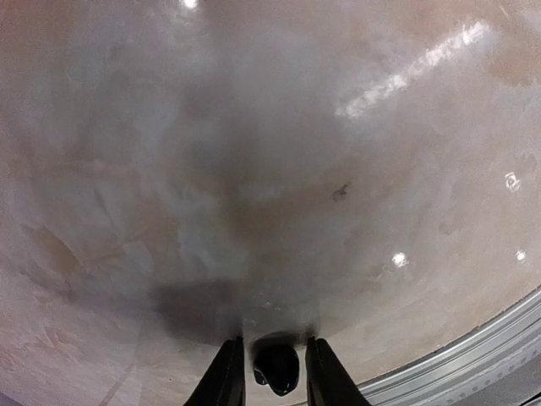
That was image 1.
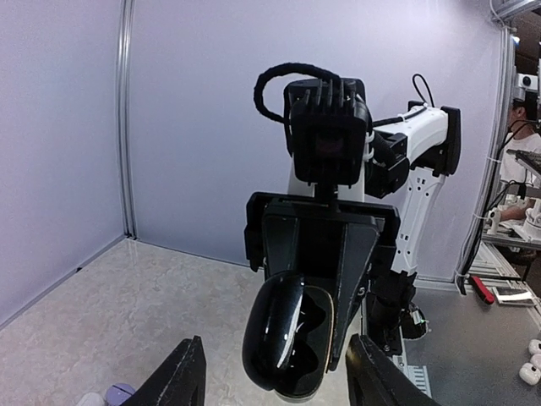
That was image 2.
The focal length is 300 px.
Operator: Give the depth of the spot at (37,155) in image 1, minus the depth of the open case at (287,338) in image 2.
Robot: -0.047 m
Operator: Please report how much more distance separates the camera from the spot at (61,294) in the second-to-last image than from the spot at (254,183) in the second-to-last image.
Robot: About 0.021 m
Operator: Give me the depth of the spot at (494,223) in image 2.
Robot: About 0.990 m
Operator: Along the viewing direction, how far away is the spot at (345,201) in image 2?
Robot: About 0.191 m
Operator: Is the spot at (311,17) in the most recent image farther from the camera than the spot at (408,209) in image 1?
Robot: Yes
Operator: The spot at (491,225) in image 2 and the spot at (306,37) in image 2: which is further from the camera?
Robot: The spot at (491,225) in image 2
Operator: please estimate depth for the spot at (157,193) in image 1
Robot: About 0.063 m
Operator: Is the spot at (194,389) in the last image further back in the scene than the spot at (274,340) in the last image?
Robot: No
